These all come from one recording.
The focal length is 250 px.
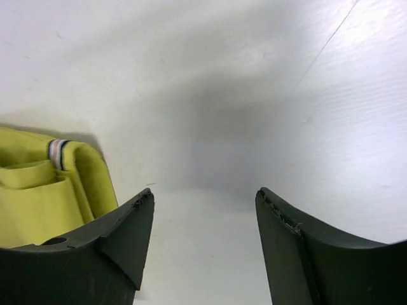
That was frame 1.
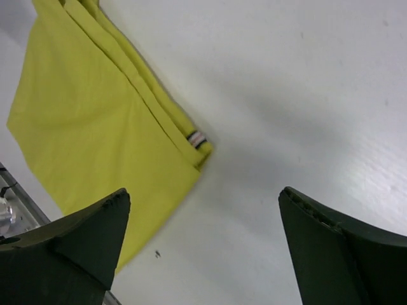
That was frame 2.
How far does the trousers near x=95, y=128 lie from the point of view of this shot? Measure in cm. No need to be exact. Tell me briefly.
I'd say 36 cm.
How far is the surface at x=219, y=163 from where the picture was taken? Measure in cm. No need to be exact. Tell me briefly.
I'd say 29 cm.
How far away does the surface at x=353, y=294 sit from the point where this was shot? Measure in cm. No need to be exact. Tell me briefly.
I'd say 7 cm.
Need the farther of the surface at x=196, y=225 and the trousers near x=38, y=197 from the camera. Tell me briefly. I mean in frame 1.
That would be the surface at x=196, y=225.
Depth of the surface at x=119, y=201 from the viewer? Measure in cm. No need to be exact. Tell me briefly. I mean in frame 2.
Looks like 13 cm.
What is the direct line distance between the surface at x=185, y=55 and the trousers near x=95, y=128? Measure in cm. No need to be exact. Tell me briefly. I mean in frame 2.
Straight line: 17 cm.
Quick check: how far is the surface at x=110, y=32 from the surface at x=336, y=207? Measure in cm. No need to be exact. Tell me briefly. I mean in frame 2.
Roughly 35 cm in a straight line.
